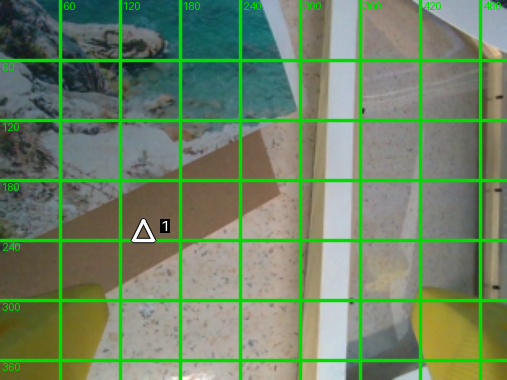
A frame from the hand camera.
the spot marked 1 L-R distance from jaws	left: 5.6 centimetres
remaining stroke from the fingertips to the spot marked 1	5.6 centimetres
